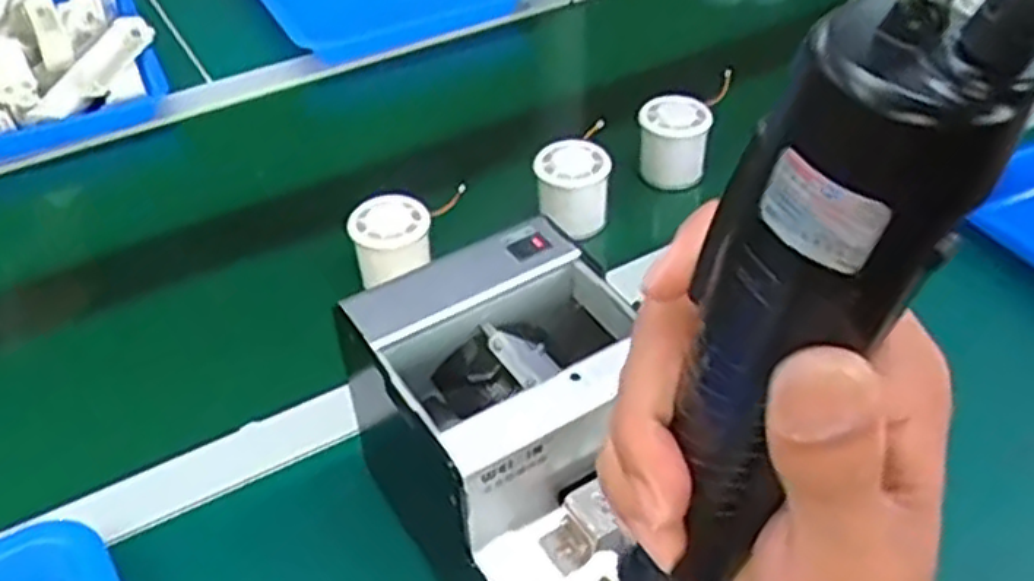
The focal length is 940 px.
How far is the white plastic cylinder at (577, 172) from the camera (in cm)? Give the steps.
Endpoints: (596, 121), (596, 234)
Actual size ≈ 8.7 cm
Apparent size = 234 - 121 = 113 px
Depth = focal length * actual size / apparent size = 940 * 8.7 / 113 = 72.4 cm
